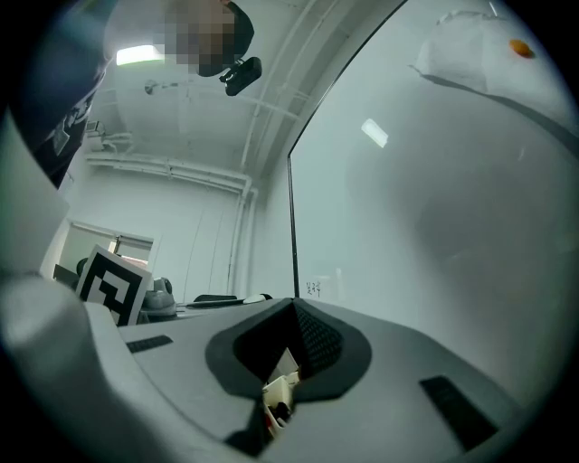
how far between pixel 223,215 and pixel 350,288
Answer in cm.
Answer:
Looks like 215.4 cm.
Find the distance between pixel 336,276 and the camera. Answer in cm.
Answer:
21.1 cm.
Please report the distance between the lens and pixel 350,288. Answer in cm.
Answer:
18.0 cm from the camera.
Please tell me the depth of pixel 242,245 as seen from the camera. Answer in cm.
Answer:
Close to 189.6 cm.
